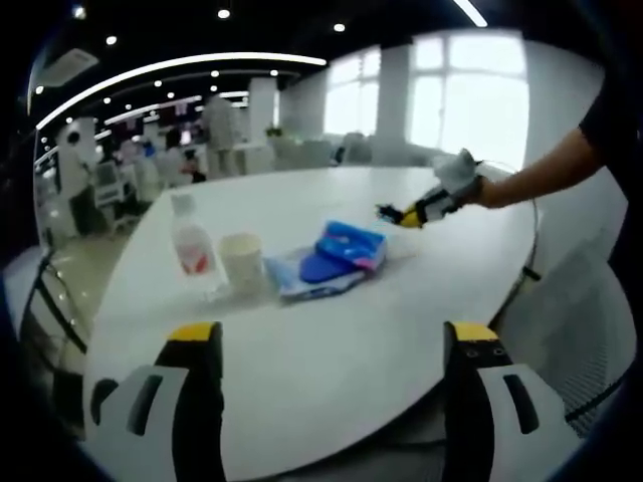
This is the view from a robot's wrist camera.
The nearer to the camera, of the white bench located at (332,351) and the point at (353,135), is the white bench located at (332,351).
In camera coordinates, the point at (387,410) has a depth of 17 cm.
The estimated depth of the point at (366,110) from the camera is 329 cm.
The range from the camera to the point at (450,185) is 31 cm.
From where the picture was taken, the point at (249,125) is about 492 cm away.
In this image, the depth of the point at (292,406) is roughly 17 cm.
